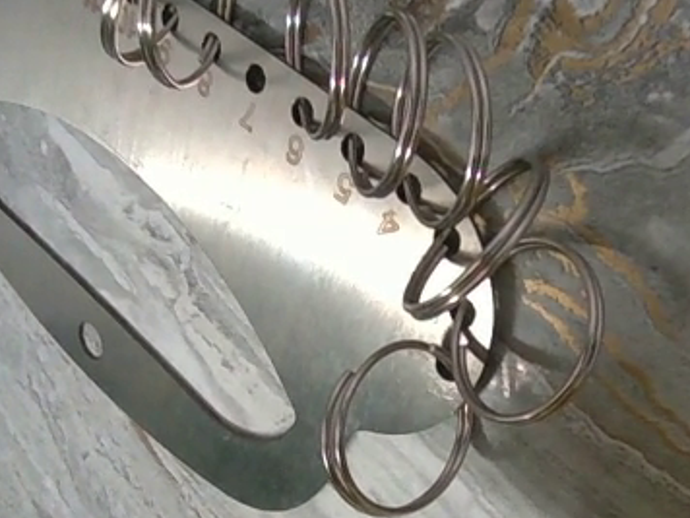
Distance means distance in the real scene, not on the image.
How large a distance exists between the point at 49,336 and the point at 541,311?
0.119m

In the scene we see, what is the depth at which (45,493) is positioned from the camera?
18.8cm

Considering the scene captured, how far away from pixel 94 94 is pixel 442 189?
0.245 ft

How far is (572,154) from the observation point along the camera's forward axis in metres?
0.087

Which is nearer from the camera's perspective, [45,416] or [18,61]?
[18,61]

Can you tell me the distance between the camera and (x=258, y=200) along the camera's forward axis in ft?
0.393

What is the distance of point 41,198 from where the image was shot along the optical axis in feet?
0.531

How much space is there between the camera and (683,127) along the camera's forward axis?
79 mm

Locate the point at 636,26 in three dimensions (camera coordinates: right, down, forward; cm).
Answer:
(3.1, -2.5, 8.0)

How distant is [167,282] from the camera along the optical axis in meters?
0.141

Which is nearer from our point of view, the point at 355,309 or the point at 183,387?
the point at 355,309

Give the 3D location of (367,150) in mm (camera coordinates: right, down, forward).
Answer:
(3, -15, 104)

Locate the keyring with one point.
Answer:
(344, 268)

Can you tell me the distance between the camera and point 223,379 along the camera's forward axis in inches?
5.36

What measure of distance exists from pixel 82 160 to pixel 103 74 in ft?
0.063

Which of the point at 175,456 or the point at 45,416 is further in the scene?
the point at 45,416

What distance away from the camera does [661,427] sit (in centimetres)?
8.6

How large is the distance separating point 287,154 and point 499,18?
38mm
